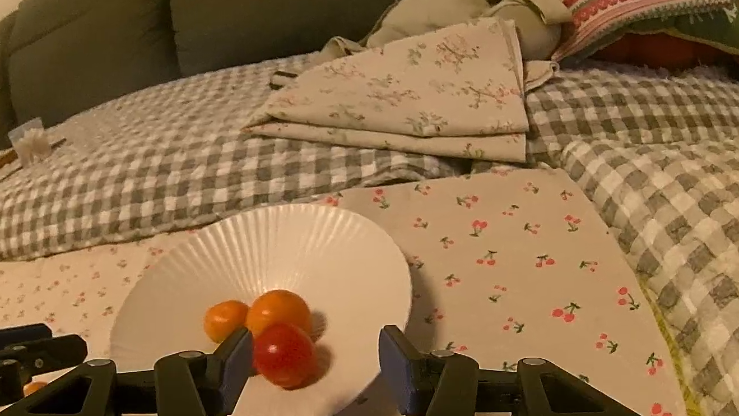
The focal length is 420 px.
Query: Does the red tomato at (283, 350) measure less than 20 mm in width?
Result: nope
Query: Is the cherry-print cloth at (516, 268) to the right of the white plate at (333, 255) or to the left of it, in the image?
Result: right
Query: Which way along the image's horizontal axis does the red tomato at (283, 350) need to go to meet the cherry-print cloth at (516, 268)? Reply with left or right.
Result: right
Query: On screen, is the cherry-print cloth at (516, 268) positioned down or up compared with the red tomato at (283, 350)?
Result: up
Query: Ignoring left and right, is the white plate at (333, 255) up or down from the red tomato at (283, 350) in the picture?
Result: up
